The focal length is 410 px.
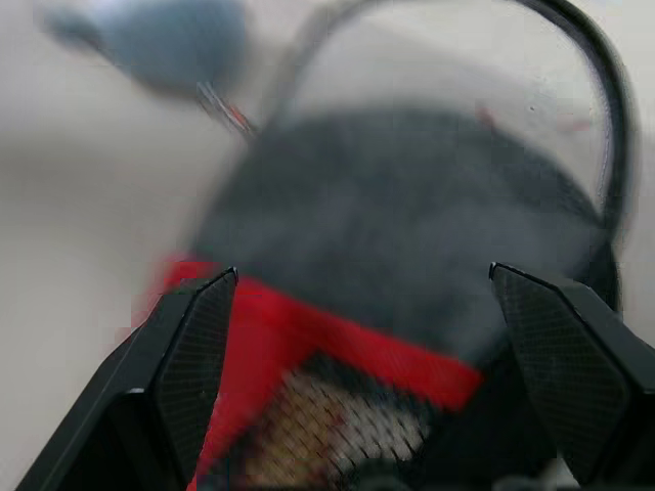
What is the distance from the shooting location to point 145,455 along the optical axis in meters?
0.06

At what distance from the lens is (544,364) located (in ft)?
0.27

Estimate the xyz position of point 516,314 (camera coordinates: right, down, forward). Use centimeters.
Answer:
(4.6, 1.6, 9.5)

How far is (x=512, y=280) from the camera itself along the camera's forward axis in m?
0.10

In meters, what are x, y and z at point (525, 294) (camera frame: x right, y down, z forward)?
(0.046, 0.011, 0.091)

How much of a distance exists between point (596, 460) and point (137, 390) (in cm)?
7.4

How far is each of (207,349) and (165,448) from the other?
2.0 centimetres

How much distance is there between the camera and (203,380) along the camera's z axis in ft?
0.25

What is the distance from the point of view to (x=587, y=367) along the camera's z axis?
6.8 centimetres

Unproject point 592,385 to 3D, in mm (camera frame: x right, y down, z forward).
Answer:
(45, 23, 67)

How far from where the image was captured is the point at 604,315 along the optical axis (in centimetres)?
7.1

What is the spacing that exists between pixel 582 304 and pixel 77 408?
0.282 ft

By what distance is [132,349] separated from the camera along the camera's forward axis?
6.5 centimetres

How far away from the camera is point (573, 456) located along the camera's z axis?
0.07 m

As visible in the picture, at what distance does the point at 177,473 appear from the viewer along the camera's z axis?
66mm

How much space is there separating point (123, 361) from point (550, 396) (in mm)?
78
